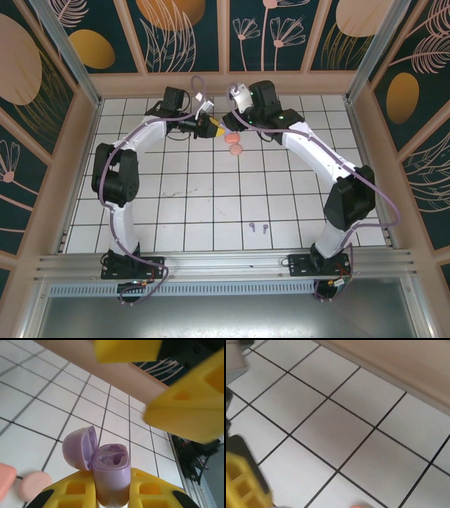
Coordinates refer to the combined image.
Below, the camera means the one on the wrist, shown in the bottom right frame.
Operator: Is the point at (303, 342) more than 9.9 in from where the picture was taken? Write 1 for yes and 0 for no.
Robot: 1
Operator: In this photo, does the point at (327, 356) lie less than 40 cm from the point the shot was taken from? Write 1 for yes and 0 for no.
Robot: 0
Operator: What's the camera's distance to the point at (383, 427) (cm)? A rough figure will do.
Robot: 42 cm
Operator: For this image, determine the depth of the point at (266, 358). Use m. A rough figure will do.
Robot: 0.50 m
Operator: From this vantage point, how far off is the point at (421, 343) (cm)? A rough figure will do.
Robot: 43 cm
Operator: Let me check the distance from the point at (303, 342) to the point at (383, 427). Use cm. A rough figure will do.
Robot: 26 cm
